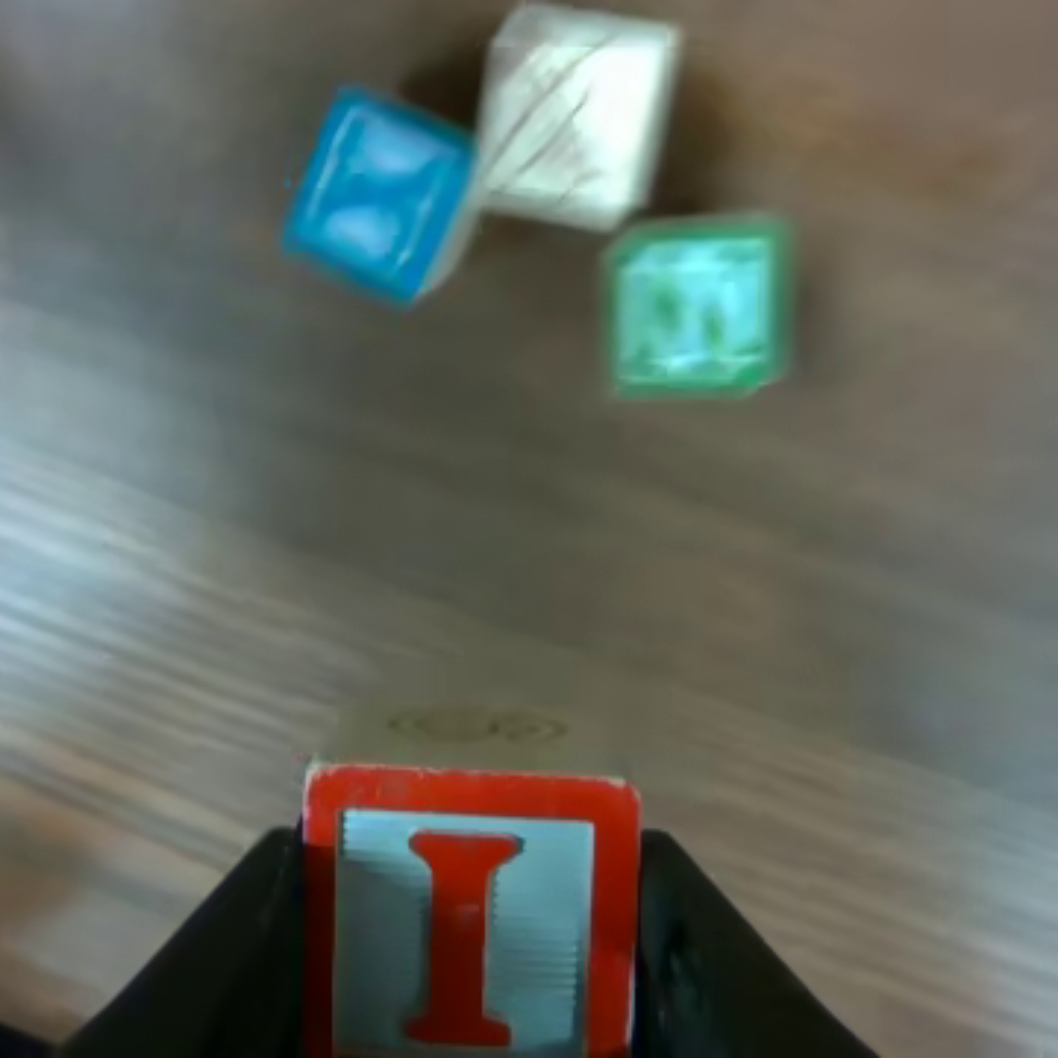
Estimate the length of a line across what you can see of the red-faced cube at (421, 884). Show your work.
Actual size ≈ 2.9 cm
Edge pixels: (306, 883), (635, 887)
Apparent size = √((635 - 306)² + (887 - 883)²) = 329 px
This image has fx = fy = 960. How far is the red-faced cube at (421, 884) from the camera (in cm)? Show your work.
Depth = focal length × actual size / apparent size = 960 × 2.9 / 329 = 8.5 cm
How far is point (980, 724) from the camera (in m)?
0.229
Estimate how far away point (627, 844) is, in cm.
8.2
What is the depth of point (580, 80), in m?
0.166
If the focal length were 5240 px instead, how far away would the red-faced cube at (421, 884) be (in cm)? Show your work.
Depth = focal length × actual size / apparent size = 5240 × 2.9 / 329 = 46.2 cm
